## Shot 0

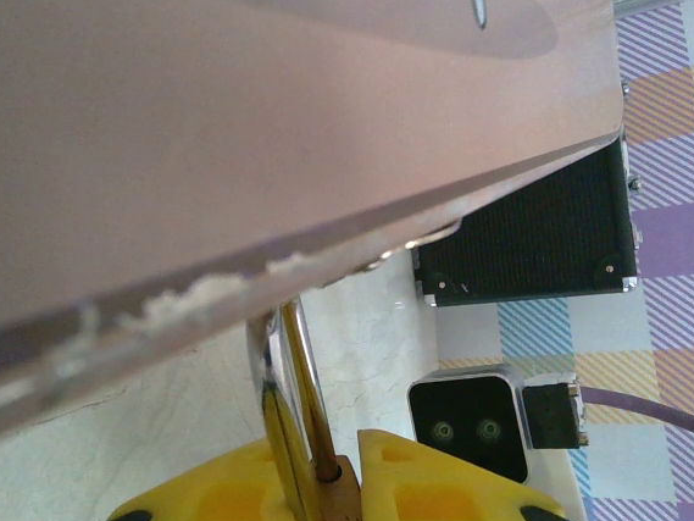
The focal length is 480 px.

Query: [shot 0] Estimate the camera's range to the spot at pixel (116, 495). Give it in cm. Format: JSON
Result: {"answer_cm": 13.6}
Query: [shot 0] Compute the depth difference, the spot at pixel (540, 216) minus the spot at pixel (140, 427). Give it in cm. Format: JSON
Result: {"answer_cm": 33.5}
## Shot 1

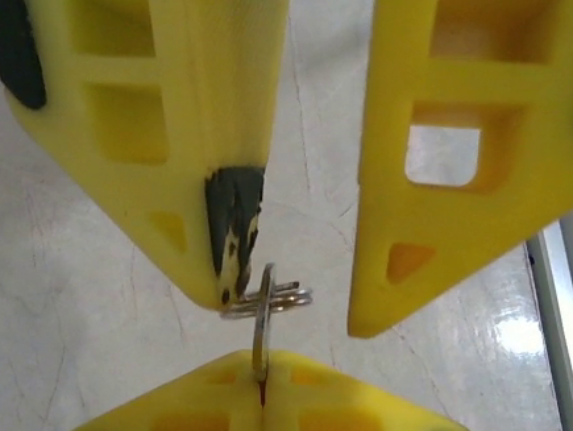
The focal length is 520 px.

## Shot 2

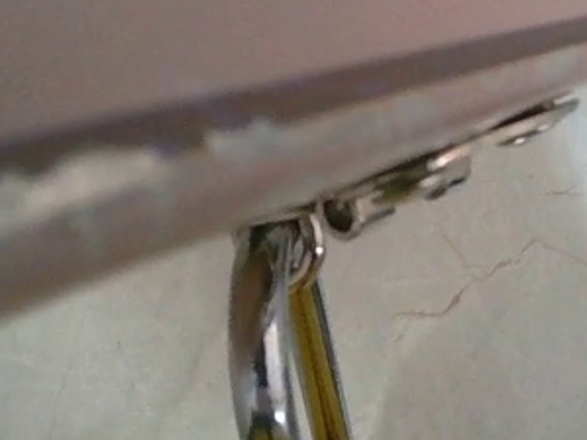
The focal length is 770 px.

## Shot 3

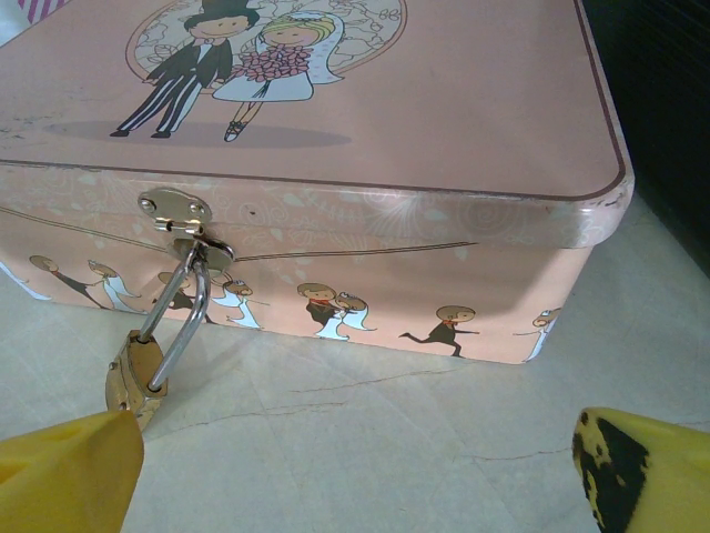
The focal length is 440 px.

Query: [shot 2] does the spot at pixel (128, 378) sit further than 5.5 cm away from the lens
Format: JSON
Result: {"answer": true}
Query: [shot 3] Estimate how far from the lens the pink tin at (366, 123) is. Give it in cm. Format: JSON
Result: {"answer_cm": 12.9}
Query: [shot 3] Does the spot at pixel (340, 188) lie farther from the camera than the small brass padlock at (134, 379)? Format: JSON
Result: {"answer": false}
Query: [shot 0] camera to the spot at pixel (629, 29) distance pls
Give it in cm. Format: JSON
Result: {"answer_cm": 65.8}
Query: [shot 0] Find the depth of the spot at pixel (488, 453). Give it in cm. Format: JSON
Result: {"answer_cm": 18.1}
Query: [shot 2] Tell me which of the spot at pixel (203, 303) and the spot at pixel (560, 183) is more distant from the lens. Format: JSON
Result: {"answer": "spot at pixel (560, 183)"}
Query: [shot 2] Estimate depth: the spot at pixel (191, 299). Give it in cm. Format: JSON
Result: {"answer_cm": 12.7}
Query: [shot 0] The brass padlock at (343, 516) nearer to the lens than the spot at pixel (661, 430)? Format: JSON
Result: {"answer": true}
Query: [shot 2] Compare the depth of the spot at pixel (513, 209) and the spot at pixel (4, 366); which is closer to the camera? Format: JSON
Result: {"answer": "spot at pixel (4, 366)"}
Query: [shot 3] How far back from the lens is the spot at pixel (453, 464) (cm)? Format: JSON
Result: {"answer_cm": 14.7}
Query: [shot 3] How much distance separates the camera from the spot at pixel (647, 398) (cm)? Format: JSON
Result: {"answer_cm": 15.5}
